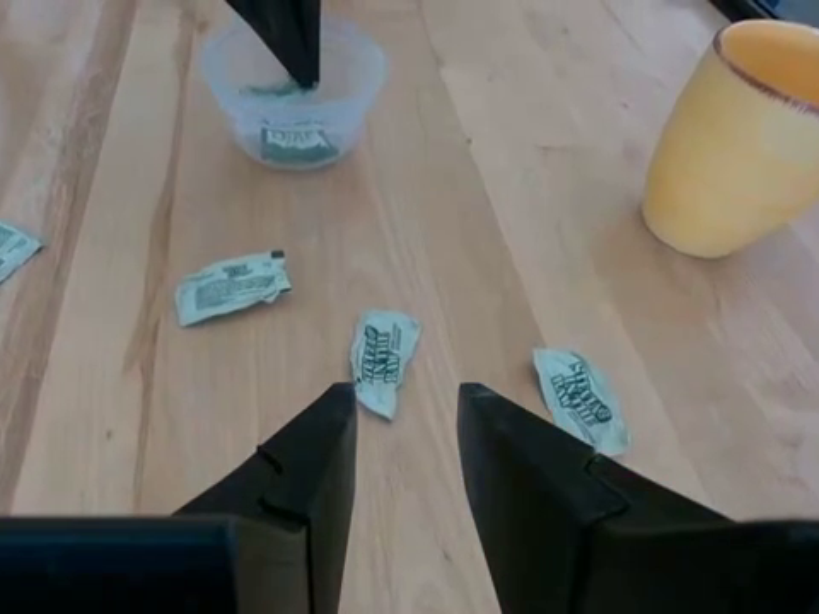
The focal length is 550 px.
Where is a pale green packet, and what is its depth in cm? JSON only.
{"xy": [4, 246], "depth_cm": 28.0}
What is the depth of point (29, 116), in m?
0.350
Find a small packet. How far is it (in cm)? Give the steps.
Location: (388, 331)
Opposite edges: (352, 353), (404, 369)
Span in pixels = sqrt((404 - 352)^2 + (369 - 353)^2) = 54 px
Physical span: about 2.5 cm
Distance = focal length * physical span / span in pixels = 550 * 2.5 / 54 = 25.5 cm
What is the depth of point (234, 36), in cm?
32.5
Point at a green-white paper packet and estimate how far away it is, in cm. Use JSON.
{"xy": [577, 393], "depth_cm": 25.3}
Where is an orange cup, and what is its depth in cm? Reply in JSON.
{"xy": [782, 118], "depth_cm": 23.8}
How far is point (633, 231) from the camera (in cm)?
32.9
